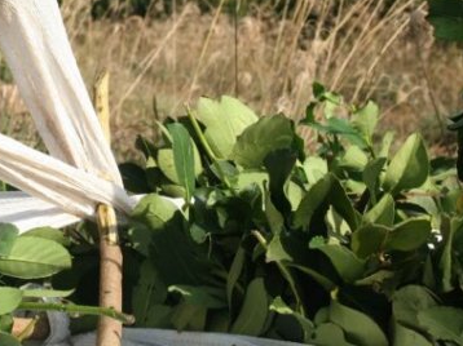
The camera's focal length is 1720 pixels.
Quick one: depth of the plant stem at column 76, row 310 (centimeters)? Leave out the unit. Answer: 128
